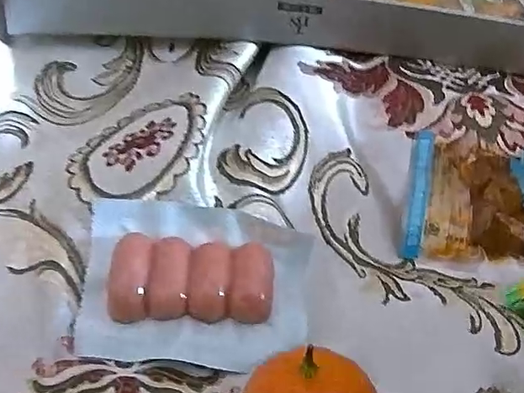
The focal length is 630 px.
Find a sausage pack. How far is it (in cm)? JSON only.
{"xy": [208, 287], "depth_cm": 23.5}
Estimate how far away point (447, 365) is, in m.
0.244
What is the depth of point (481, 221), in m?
0.293
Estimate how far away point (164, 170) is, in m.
0.256
